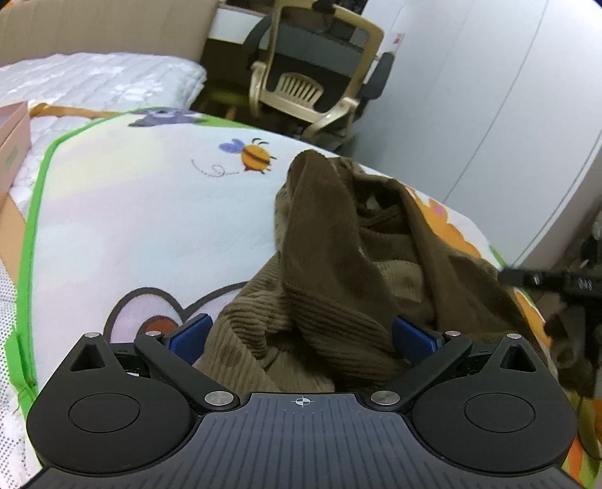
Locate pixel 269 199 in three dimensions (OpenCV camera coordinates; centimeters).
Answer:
(-3.5, -5.1, 28.0)

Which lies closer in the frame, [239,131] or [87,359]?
[87,359]

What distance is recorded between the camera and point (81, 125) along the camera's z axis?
28.0 cm

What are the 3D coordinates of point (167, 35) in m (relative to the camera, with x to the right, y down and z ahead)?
(-0.550, -0.863, 0.797)

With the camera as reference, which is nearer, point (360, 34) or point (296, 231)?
point (296, 231)

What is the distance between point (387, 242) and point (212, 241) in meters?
0.137

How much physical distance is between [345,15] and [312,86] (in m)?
0.339

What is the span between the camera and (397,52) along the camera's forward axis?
3.850ft

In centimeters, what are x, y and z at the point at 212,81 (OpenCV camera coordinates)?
(-48.6, -89.2, 125.6)

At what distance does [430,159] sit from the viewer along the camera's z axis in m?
1.042

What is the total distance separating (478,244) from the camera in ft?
1.397

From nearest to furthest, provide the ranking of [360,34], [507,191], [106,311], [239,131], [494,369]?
[494,369] < [106,311] < [239,131] < [507,191] < [360,34]

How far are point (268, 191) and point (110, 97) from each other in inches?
16.55

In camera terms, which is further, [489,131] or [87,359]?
[489,131]

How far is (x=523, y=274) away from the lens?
0.195m

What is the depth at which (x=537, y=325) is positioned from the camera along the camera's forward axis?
314mm

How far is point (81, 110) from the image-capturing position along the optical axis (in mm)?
317

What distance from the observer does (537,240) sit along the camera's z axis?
2.098ft

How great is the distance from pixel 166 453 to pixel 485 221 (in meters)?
1.014

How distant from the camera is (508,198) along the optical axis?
0.731 m

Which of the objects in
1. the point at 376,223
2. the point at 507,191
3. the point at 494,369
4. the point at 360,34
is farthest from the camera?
the point at 360,34

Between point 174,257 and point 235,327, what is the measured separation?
89 mm

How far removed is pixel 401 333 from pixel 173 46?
1.263m
